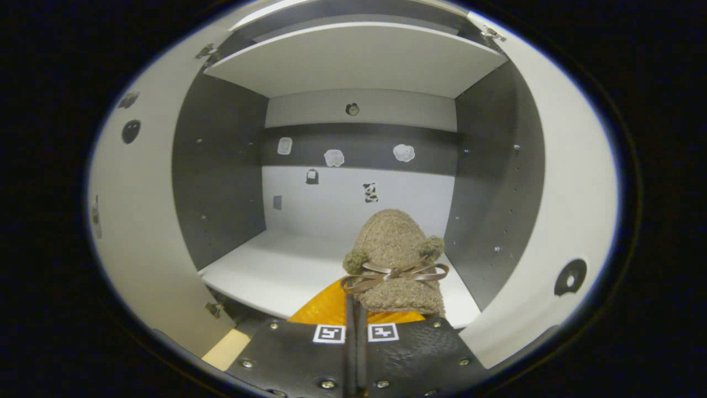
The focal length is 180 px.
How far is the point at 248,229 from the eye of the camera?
394mm

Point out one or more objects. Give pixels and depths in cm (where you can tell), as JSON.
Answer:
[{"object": "fuzzy brown slipper", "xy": [395, 260]}, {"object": "shoe cabinet", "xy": [221, 177], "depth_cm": 28.8}, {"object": "pale bottom shelf", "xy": [265, 271], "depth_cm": 28.4}]

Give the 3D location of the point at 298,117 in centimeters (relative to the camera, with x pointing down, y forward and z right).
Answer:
(-23.6, 37.0, -13.5)

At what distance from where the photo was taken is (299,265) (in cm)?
32.6

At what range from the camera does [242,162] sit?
13.79 inches

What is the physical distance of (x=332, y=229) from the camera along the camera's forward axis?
0.456 m

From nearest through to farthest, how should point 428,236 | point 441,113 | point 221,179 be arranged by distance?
point 221,179, point 441,113, point 428,236

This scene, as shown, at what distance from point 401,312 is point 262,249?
372 mm

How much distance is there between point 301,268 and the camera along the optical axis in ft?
1.032

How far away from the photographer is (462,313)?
189mm

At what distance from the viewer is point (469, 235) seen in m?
0.294

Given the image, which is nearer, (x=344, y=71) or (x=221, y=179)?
(x=344, y=71)

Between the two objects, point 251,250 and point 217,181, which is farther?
point 251,250

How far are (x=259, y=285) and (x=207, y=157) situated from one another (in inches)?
11.15

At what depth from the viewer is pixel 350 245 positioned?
1.430 feet

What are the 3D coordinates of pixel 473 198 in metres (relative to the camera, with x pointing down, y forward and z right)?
(-0.009, 0.291, 0.232)

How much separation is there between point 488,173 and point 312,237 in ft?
1.445

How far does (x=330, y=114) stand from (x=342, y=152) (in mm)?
108
